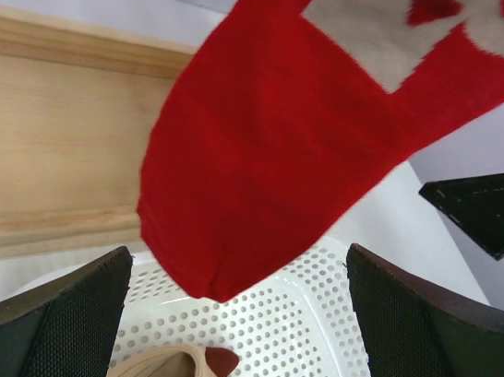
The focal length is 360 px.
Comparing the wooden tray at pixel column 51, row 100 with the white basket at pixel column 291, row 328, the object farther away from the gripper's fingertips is the wooden tray.
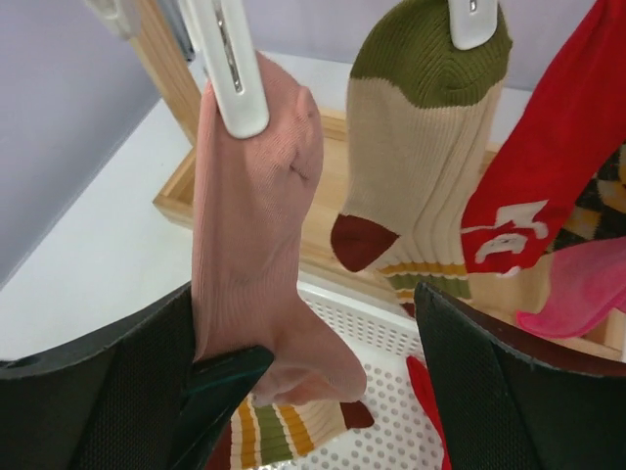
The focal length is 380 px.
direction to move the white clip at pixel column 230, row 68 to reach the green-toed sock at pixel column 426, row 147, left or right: right
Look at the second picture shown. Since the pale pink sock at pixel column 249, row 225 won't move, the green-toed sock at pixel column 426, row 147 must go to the left in the image to meet it.
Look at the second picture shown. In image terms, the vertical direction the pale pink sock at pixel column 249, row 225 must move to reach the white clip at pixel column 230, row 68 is up.
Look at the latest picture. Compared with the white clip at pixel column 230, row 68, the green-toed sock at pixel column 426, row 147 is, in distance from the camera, farther.
